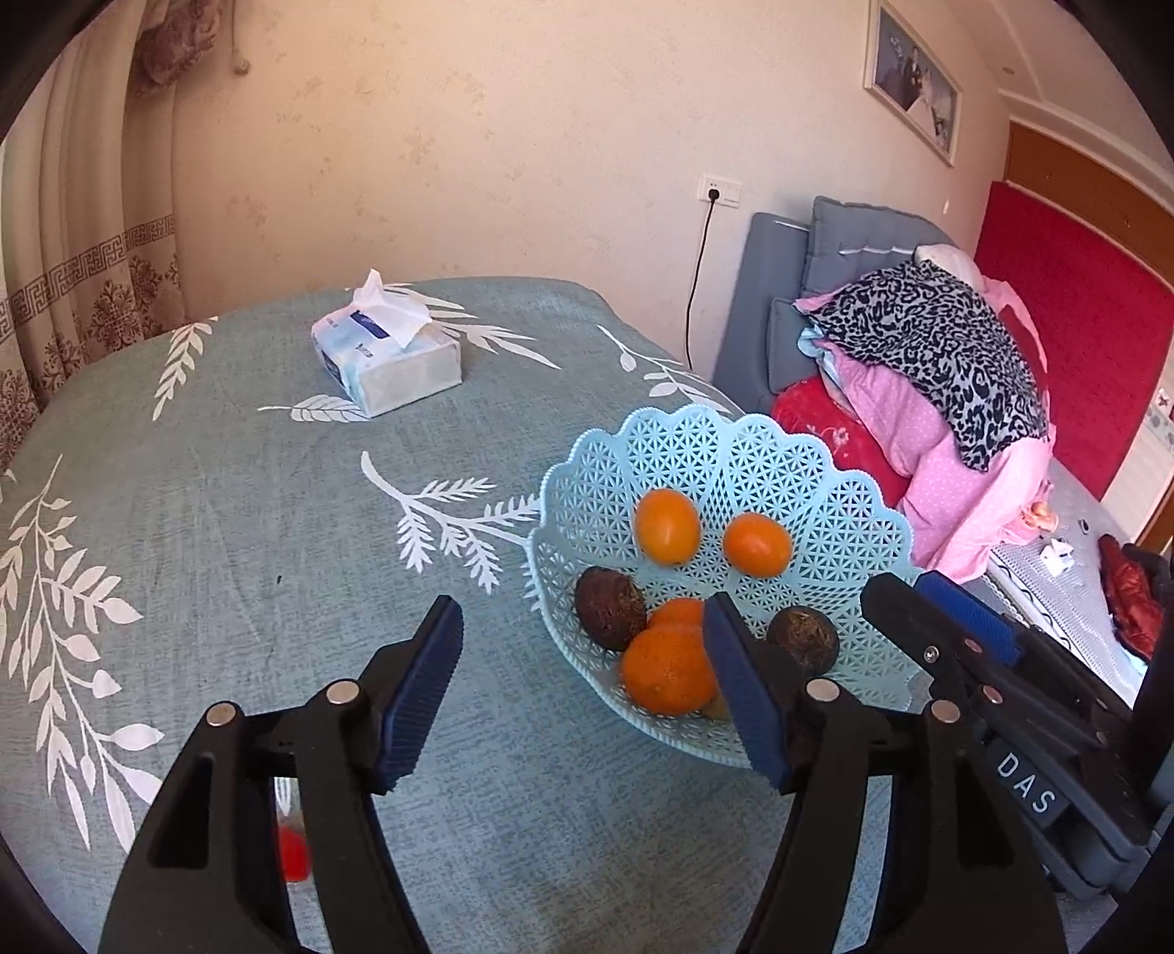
For a 2 inches opening, is the orange at (666, 525) narrow enough?
1: Yes 2: No
-> 1
Can you tell me which is farther away, the orange at (666, 525) or the dark fruit at (609, 604)?
1: the orange 2: the dark fruit
-> 1
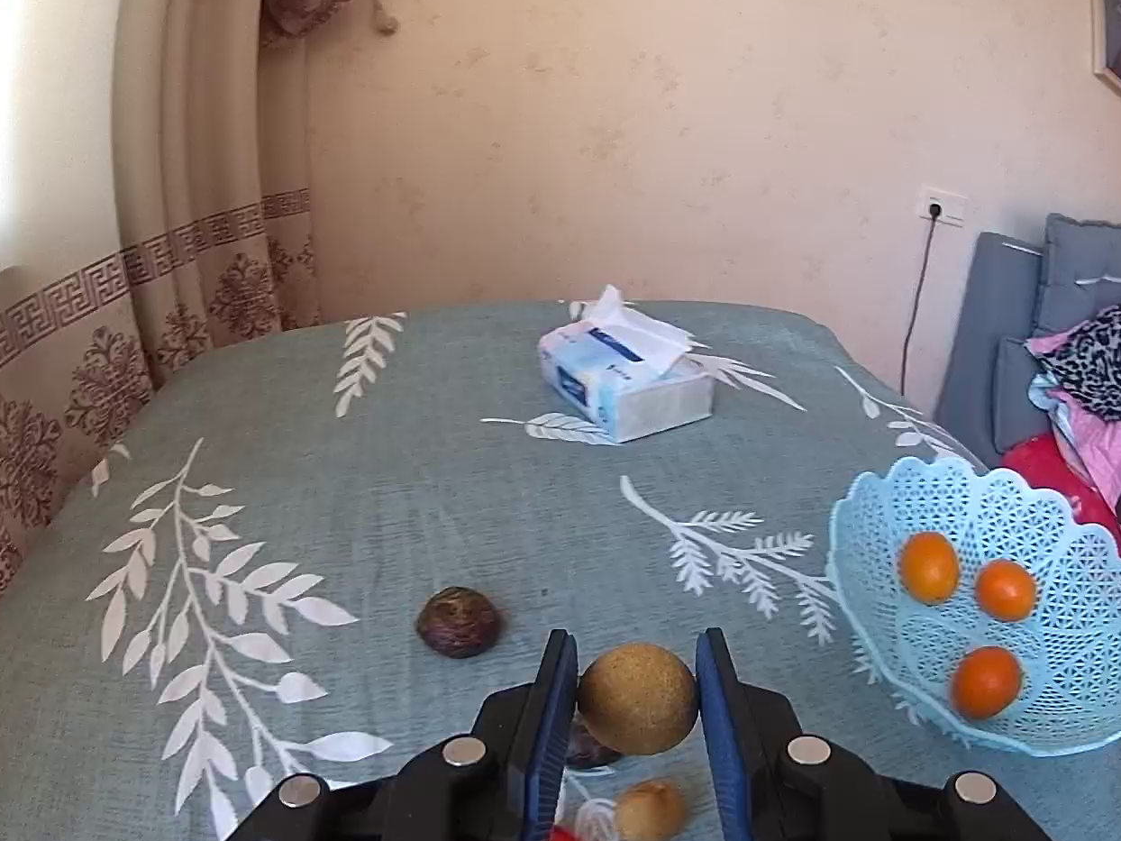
Can you tell me which is farther away, the wall socket or the dark round fruit at (459, 623)?
1: the dark round fruit 2: the wall socket
-> 2
